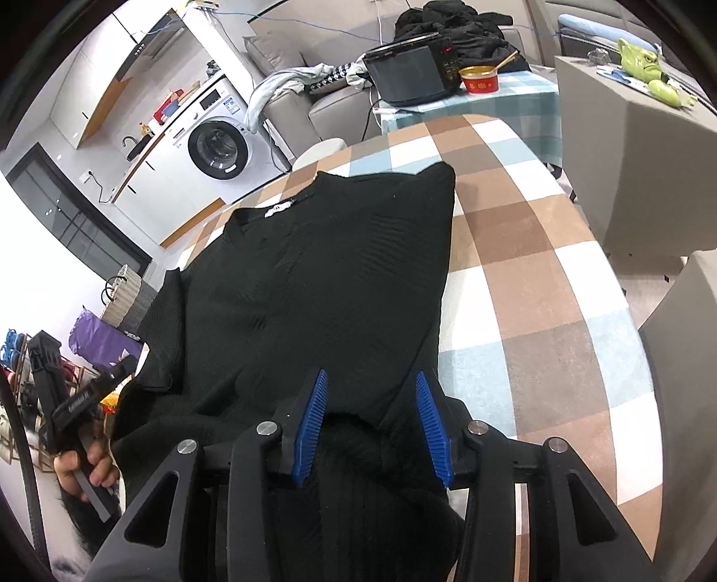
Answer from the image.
What depth does the camera see point (507, 382) at (inches)? Answer in JSON.
=> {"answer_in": 6.3}
Give the depth of the point at (168, 331) relative to the camera. Report lengths in inches. Answer in JSON.
=> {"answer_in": 12.8}
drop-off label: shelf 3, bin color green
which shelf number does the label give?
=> shelf 3
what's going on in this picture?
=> a gripper with blue pads is held over a black garment on a checkered tablecloth, with a kitchen area and a sofa in the background.
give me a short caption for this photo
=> a black garment laid out on a checkered table in front of a gripper.
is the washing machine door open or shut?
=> the washing machine door is shut.
